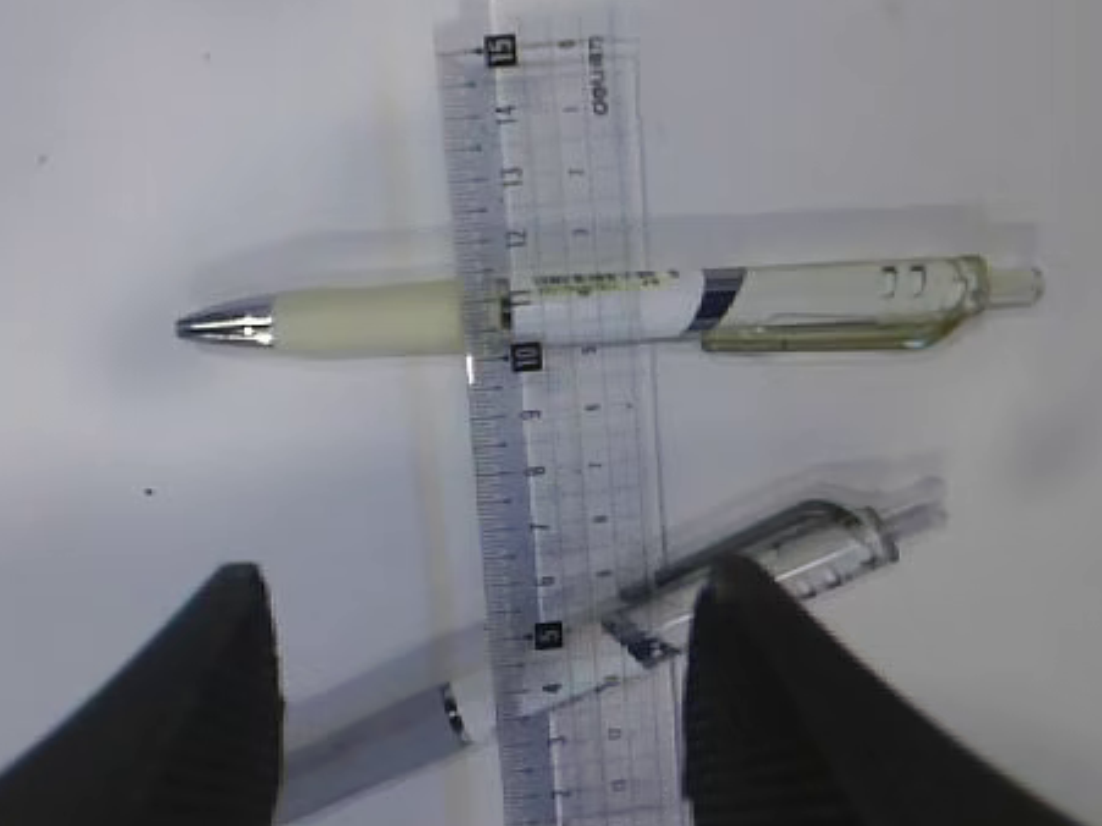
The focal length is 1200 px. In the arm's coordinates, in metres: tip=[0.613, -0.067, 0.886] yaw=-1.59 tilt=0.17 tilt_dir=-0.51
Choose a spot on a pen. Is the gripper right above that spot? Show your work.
Pen: pixel (900, 304)
Where the gripper would land: (426, 351)
Gap right in the picture: about 0.081 m
Gap up in the picture: about 0.008 m
Picture right, in the arm's axes = (cos(yaw), sin(yaw)) = (cos(-1.59), sin(-1.59)) = (-0.019, -1.000)
Picture up, in the arm's axes = (-sin(yaw), cos(yaw)) = (1.000, -0.019)
Move = gap right * picture right + gap up * picture up = 0.081 * (-0.019, -1.000) + 0.008 * (1.000, -0.019) = (0.006, -0.081) m
Goal = tip + move = (0.613, -0.067) + (0.006, -0.081) = (0.619, -0.148) m
Length of the move = sqrt(0.006^2 + (-0.081)^2) = 0.081 m
Lined up (within 0.02 m)? 0.081 >= 0.02, so no
